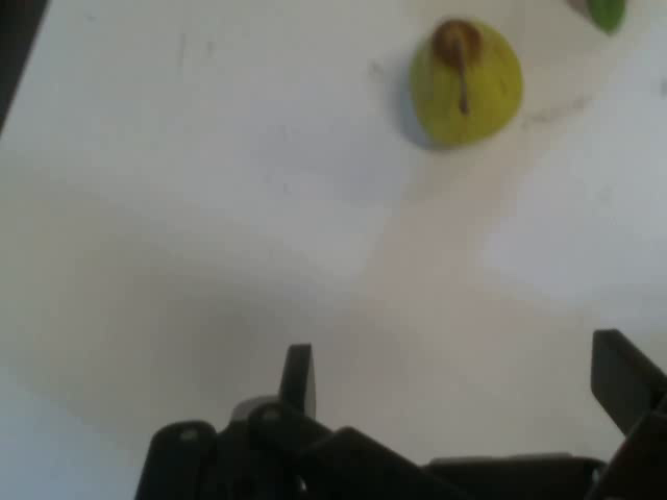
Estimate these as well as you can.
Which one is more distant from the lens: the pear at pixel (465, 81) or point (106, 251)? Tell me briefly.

Point (106, 251) is farther.

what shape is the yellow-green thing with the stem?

roundish, slightly tapered

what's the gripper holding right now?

nothing, it's empty

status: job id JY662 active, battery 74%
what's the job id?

JY662

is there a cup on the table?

no, there isn't

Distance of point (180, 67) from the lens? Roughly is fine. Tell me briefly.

I'd say 50cm.

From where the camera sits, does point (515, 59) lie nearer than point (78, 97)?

Yes

